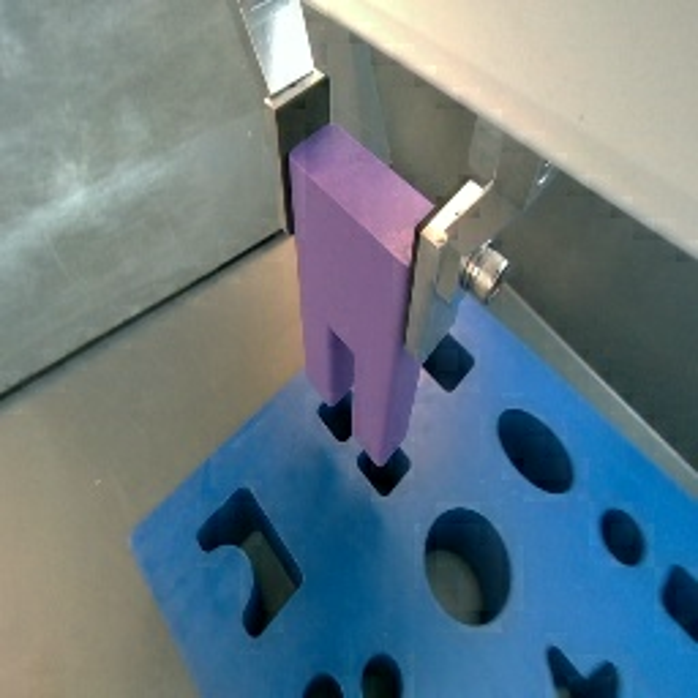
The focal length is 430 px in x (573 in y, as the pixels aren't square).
Tell me: the spot at pixel (85, 334) or the spot at pixel (650, 162), which is nearer the camera?
Answer: spot at pixel (650, 162)
Let me know the depth of the spot at pixel (503, 363). Use cm. Just the number.
Answer: 26.3
Tell me whether the spot at pixel (358, 47) is closer to the camera than the spot at pixel (639, 377). Answer yes or no.
Answer: No
Hey, which is nearer the camera, the spot at pixel (639, 268) or the spot at pixel (489, 284)?
Answer: spot at pixel (489, 284)
